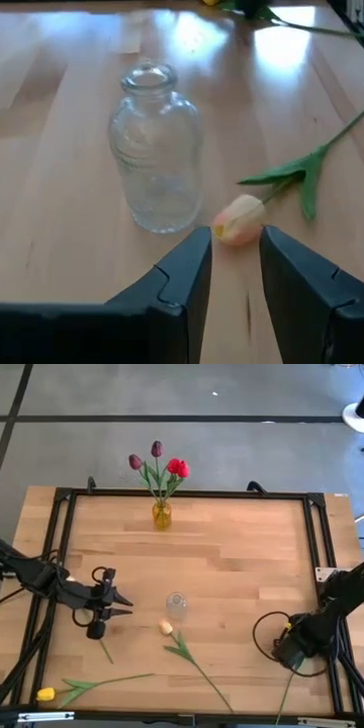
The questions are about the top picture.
From fingertips to the pale peach tulip at (x=236, y=219), what's the distance? Answer in a sentence.

The pale peach tulip at (x=236, y=219) is located 14.8 cm from the end effector's fingertips.

